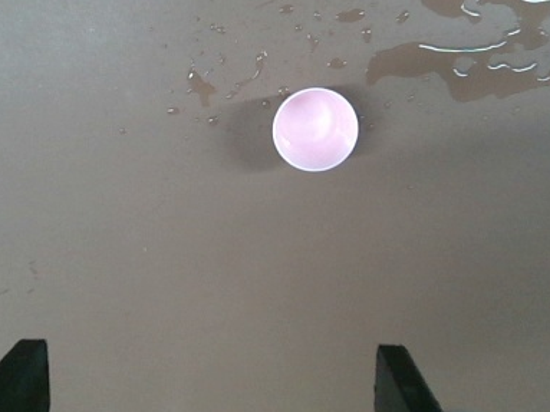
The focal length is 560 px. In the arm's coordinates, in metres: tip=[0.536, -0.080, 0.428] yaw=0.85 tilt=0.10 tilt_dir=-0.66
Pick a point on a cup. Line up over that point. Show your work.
Cup: pixel (313, 129)
Where the gripper would land: (236, 149)
Error right in the picture ≈ 0.081 m
Error up in the picture ≈ 0.020 m
Picture right, in the arm's axes = (cos(yaw), sin(yaw)) = (cos(0.85), sin(0.85)) = (0.660, 0.751)
Picture up, in the arm's axes = (-sin(yaw), cos(yaw)) = (-0.751, 0.660)
Move = error right × picture right + error up × picture up = 0.081 × (0.660, 0.751) + 0.020 × (-0.751, 0.660) = (0.038, 0.074) m
Goal = tip + move = (0.536, -0.080) + (0.038, 0.074) = (0.574, -0.006) m
Length of the move = √(0.038² + 0.074²) = 0.083 m
Lined up to begin with (within 0.02 m)? 0.083 ≥ 0.02, so no
